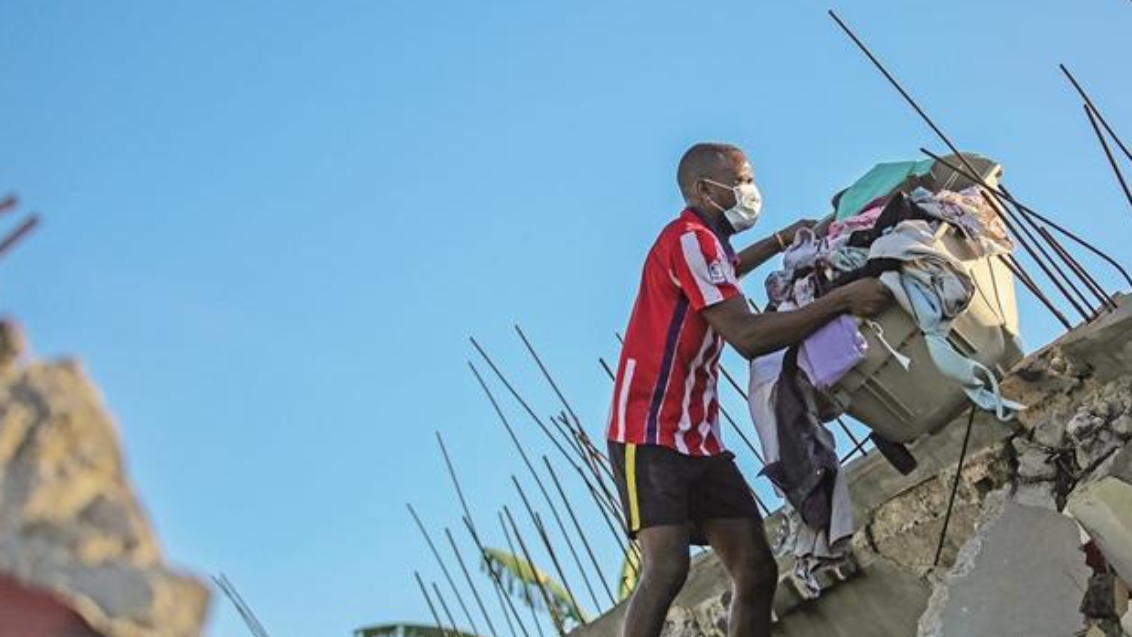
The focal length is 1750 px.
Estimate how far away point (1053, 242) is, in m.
5.252
